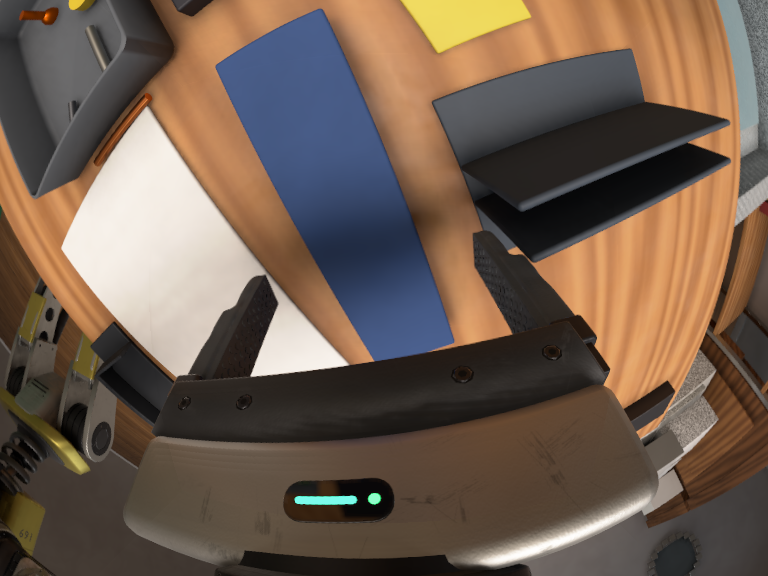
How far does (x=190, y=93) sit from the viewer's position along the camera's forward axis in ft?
0.412

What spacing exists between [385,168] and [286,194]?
5.2 cm

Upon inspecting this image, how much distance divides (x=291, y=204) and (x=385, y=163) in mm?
53

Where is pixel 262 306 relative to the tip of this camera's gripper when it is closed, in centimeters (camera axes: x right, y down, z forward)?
(-5.3, 1.9, -1.2)

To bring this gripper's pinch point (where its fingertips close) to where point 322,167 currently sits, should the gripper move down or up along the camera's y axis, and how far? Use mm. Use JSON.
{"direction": "up", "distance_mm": 50}

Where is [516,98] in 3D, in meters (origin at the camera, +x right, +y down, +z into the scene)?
(0.077, -0.110, 0.137)

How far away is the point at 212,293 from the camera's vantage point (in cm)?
19.8

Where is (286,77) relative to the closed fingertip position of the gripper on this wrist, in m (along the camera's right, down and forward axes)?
(-0.038, -0.089, -0.041)

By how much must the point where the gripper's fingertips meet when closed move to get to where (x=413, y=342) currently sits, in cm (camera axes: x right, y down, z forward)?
(2.8, 4.7, 5.1)

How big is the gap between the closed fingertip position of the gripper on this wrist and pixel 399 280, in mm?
29

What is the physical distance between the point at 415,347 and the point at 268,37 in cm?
20.7

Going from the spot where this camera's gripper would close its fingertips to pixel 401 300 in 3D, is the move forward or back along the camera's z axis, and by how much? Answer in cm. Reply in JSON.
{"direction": "forward", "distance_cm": 3.1}

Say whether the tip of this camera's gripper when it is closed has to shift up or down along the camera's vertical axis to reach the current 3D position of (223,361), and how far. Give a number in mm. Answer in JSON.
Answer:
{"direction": "down", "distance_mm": 37}

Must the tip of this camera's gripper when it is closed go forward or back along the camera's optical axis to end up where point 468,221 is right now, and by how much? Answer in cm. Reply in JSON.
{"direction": "forward", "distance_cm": 3.1}

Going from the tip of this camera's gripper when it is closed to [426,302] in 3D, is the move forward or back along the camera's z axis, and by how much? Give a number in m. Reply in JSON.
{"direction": "forward", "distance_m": 0.033}

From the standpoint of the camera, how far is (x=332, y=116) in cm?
12.4

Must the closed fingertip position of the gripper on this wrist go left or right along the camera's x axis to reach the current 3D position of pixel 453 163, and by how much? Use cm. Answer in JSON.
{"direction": "right", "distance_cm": 4.9}

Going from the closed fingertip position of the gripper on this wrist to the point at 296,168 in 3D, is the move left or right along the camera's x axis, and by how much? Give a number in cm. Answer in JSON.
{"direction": "left", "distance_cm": 3.6}

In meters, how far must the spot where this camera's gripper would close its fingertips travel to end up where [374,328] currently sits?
0.056

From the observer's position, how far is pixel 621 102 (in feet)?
0.430
